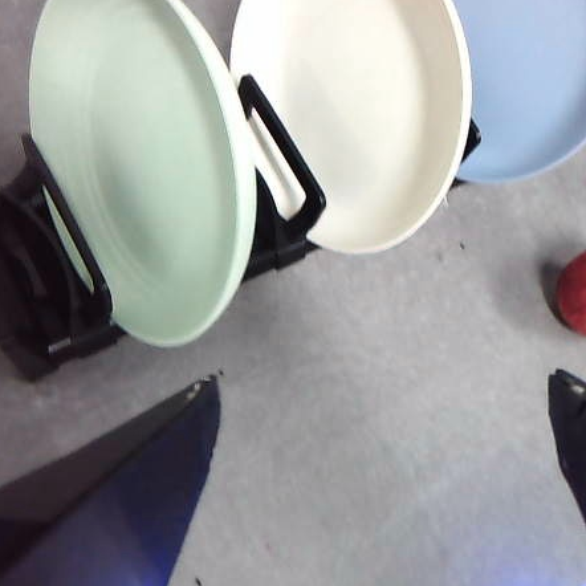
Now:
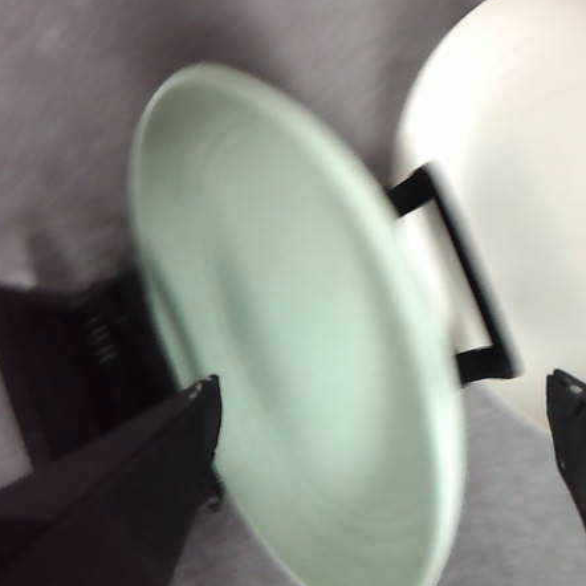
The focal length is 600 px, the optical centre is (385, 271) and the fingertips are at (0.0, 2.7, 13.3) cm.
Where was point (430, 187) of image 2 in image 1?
[251, 92]
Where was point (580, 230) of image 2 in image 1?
[353, 105]
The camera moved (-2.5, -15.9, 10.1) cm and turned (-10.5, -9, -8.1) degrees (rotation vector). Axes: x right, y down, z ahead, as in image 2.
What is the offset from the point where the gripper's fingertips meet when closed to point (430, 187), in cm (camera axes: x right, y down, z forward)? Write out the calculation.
In image 1: (251, 92)
Lens distortion: small
Without the rotation = (251, 92) rotated by (10.5, 9, 8.1) degrees = (377, -43)
Shift in y = -43 - 187 = -230 px
Pixels from centre = -43 - 271 = -314 px
Depth = (focal length * move down - pixels from centre * move ahead) / shift = (600 * (-15.9) - (-314) * 10.1) / (-230) = (-9540 - (-3171.4)) / (-230) = -6368.6 / (-230) = 27.7 cm
Right of the camera = (x - centre x) * depth / focal length = (430 - 385) * 27.7 / 600 = 2.1 cm
Down from the camera = (y - centre y) * depth / focal length = (187 - 271) * 27.7 / 600 = -3.9 cm
From the fingertips = (right, down, depth) - fingertips = (2.1, -3.9, 27.7) - (0.0, 2.7, 13.3) = (2.1, -6.6, 14.4) cm
Would the fingertips close on that exact spot? no
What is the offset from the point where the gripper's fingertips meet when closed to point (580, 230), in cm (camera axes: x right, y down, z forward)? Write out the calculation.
In image 1: (353, 105)
Lens distortion: small
Without the rotation = (353, 105) rotated by (10.5, 9, 8.1) degrees = (483, -19)
Shift in y = -19 - 230 = -249 px
Pixels from centre = -19 - 271 = -290 px
Depth = (focal length * move down - pixels from centre * move ahead) / shift = (600 * (-15.9) - (-290) * 10.1) / (-249) = (-9540 - (-2929)) / (-249) = -6611 / (-249) = 26.6 cm
Right of the camera = (x - centre x) * depth / focal length = (580 - 385) * 26.6 / 600 = 8.6 cm
Down from the camera = (y - centre y) * depth / focal length = (230 - 271) * 26.6 / 600 = -1.8 cm
From the fingertips = (right, down, depth) - fingertips = (8.6, -1.8, 26.6) - (0.0, 2.7, 13.3) = (8.6, -4.5, 13.3) cm
Would the fingertips close on that exact spot? no
